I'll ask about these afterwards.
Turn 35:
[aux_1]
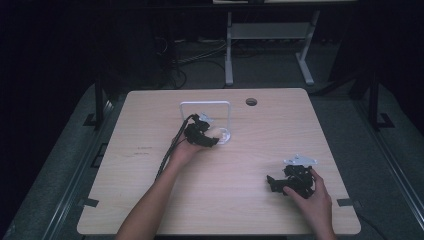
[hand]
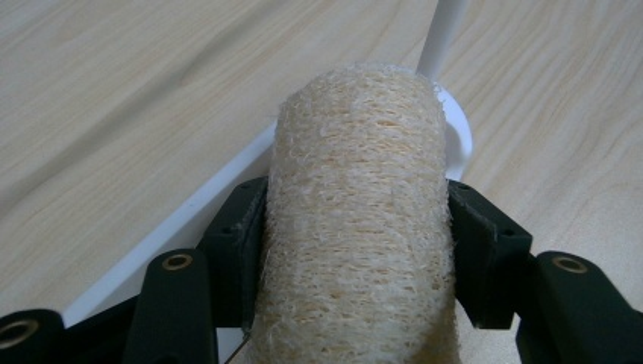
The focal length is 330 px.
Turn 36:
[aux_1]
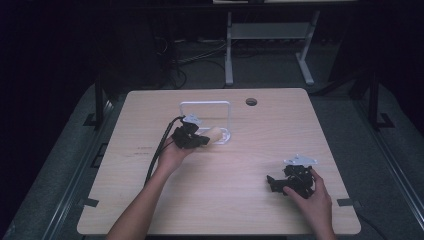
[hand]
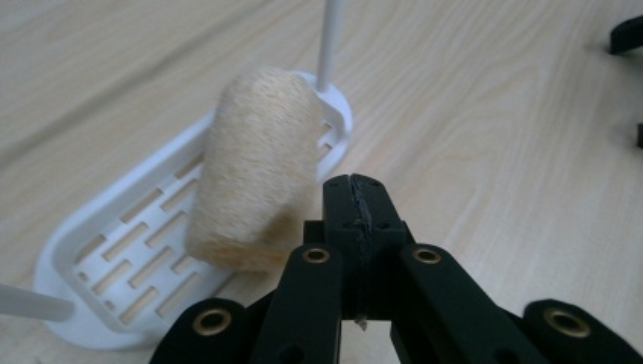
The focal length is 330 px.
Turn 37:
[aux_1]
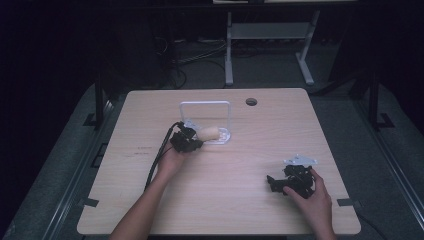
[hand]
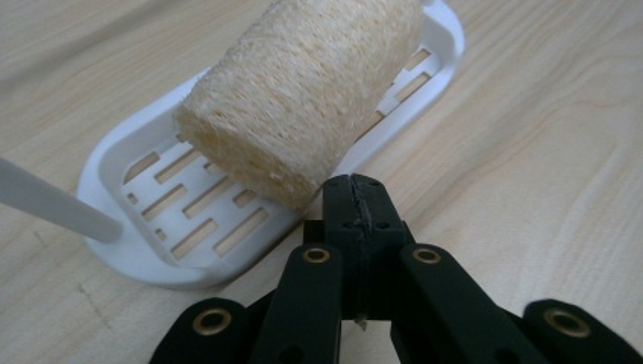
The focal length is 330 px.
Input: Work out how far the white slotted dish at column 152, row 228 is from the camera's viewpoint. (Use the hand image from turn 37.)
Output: 11.6 cm
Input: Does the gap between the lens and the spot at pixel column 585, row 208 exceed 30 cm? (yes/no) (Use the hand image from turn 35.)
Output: no
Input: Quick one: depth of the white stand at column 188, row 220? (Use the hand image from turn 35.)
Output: 10.7 cm
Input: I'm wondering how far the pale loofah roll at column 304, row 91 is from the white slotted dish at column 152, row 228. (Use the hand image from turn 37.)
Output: 7.3 cm
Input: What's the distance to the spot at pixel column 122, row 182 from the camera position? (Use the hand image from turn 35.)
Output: 13.0 cm
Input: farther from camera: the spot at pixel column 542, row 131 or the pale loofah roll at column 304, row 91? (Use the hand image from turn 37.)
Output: the spot at pixel column 542, row 131
